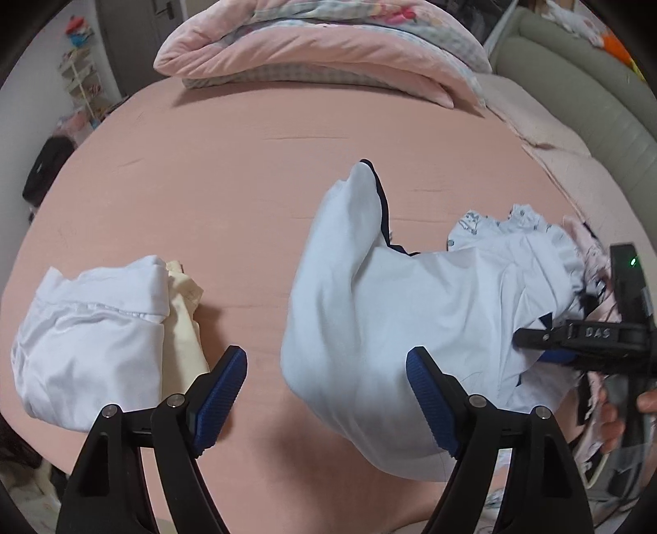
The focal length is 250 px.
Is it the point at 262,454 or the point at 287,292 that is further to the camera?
the point at 287,292

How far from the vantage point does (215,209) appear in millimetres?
324

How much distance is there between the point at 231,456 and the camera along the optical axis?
18.8 cm

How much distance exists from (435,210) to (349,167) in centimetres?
14.8

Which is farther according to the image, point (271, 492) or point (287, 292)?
point (287, 292)

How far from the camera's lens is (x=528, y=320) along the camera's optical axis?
19.9 centimetres

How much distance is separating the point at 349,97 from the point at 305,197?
0.392m

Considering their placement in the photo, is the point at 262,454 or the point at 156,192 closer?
the point at 262,454

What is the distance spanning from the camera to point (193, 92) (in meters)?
0.578

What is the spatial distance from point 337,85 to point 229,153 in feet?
1.366

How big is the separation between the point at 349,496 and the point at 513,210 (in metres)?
0.463

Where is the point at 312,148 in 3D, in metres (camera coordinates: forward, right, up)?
(0.393, -0.024, 0.228)

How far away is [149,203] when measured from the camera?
0.334 metres

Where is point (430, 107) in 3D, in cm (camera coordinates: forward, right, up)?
(52.1, 28.0, 46.6)

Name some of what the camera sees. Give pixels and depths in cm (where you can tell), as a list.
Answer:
- pale blue shirt (369,311)
- rolled quilt (320,44)
- bed (246,173): 36.1 cm

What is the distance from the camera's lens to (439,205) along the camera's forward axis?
1.119 feet

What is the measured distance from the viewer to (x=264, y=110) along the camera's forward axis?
0.470 m

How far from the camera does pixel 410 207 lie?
335 mm
